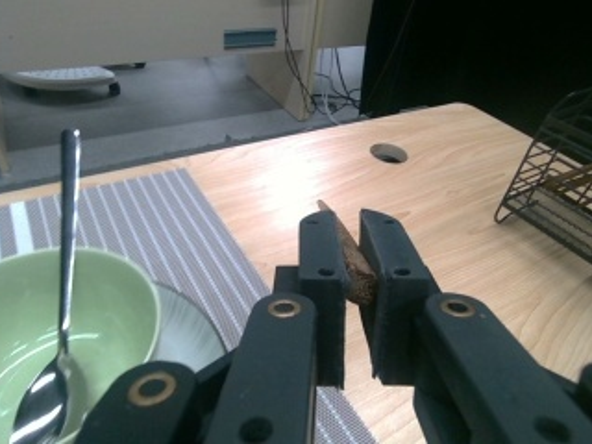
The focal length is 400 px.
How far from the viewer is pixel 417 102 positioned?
1648 mm

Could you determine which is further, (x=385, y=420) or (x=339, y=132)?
(x=339, y=132)

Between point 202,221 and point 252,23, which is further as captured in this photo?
point 252,23

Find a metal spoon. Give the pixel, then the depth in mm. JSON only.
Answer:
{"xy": [65, 241], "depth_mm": 232}

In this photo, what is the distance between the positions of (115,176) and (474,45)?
1.41 m

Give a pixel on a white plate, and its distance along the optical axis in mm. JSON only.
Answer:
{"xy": [191, 328], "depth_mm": 262}

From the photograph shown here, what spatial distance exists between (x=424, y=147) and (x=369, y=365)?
0.35 metres

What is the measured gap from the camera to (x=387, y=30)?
139.9 cm

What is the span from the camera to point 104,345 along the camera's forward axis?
25.1 centimetres

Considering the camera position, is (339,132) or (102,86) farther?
(102,86)

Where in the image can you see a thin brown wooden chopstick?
(348, 265)

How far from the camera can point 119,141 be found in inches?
61.11

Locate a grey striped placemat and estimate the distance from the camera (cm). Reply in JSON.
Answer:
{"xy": [143, 222], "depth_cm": 36.8}

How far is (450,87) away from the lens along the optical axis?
60.81 inches

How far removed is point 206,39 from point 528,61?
1.07m

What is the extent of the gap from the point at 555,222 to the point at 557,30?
1.04m

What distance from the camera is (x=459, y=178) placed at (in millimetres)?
482

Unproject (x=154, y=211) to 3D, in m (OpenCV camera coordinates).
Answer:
(-0.133, -0.010, 0.381)

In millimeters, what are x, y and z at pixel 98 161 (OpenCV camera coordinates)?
(-698, -213, 1436)

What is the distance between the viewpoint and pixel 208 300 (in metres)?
0.31

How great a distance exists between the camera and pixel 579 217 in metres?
0.44
